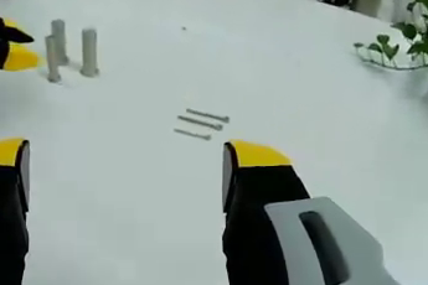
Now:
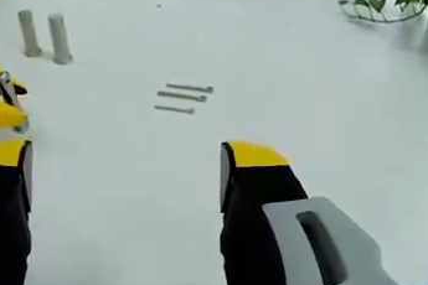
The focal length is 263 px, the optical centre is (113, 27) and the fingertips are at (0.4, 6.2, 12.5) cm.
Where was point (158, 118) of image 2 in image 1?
[175, 141]
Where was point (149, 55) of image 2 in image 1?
[171, 78]
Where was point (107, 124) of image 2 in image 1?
[127, 141]
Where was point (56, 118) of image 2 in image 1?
[79, 128]
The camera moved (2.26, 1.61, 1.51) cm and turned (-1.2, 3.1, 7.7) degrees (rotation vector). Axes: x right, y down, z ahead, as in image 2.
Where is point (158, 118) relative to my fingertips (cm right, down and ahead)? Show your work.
In image 1: (175, 141)
Lens distortion: too large to triangulate
Depth ≈ 23.9 cm
Right of the camera ≈ 4.3 cm
Down from the camera ≈ 8.7 cm
Offset = (right, down, depth) - fingertips = (4.3, 8.7, 23.9) - (0.4, 6.2, 12.5) = (3.9, 2.5, 11.4) cm
Between the fingers? no
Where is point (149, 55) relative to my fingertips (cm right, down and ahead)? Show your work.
In image 1: (171, 78)
Lens distortion: too large to triangulate
Depth ≈ 34.8 cm
Right of the camera = (x - centre x) · depth / focal length = (149 - 113) · 34.8 / 263 = 4.8 cm
Down from the camera = (y - centre y) · depth / focal length = (55 - 27) · 34.8 / 263 = 3.7 cm
Offset = (right, down, depth) - fingertips = (4.8, 3.7, 34.8) - (0.4, 6.2, 12.5) = (4.4, -2.5, 22.3) cm
Between the fingers? no
